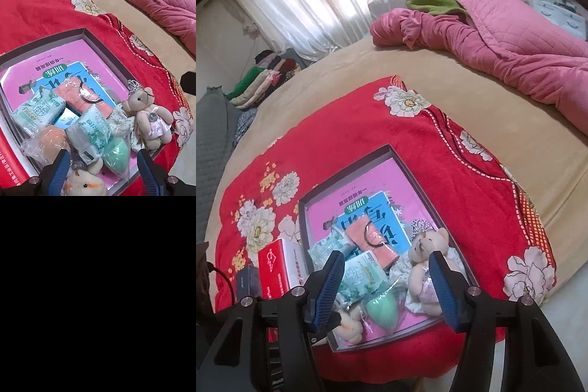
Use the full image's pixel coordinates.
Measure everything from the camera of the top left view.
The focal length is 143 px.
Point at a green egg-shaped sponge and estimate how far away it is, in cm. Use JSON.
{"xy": [117, 154], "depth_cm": 18.7}
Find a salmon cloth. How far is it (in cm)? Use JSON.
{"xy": [83, 97], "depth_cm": 22.5}
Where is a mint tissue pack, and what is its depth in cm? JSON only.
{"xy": [36, 113], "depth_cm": 18.4}
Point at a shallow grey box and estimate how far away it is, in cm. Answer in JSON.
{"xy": [87, 33], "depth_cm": 28.7}
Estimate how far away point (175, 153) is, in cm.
27.9
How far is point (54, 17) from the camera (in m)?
0.299
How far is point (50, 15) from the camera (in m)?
0.297
